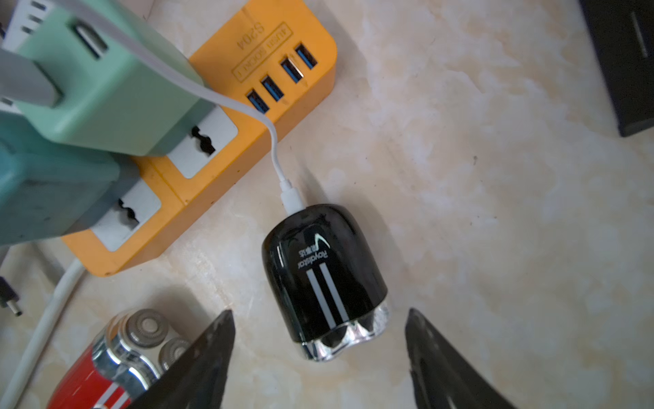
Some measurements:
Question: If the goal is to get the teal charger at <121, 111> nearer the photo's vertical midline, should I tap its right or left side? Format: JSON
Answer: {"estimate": "left"}

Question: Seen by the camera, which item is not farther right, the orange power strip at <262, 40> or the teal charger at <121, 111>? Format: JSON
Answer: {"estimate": "the teal charger"}

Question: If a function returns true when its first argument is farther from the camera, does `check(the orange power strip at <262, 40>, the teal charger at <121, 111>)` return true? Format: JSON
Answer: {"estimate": "yes"}

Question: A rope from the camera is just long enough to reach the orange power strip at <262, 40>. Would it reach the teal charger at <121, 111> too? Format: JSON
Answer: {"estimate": "yes"}

